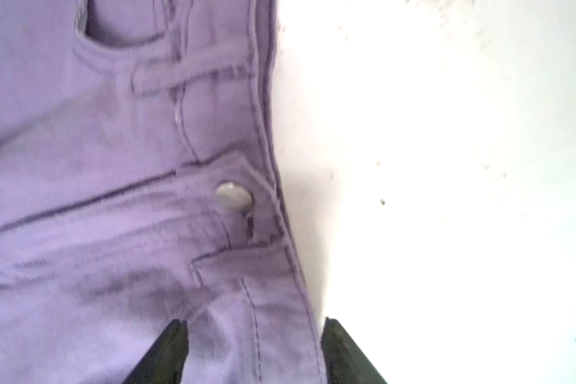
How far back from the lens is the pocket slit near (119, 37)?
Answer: The pocket slit near (119, 37) appears at a camera distance of 12.5 cm.
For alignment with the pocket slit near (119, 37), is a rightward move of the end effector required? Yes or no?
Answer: No.
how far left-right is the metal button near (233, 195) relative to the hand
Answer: Relative to the jaws, the side-to-side position of the metal button near (233, 195) is 1.1 cm to the left.
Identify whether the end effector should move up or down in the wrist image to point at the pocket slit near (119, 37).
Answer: In image space, the end effector points at the pocket slit near (119, 37) after moving up.
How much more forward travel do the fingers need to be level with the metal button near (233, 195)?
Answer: The forward distance from the fingertips along the approach axis to the metal button near (233, 195) is 4.9 cm.
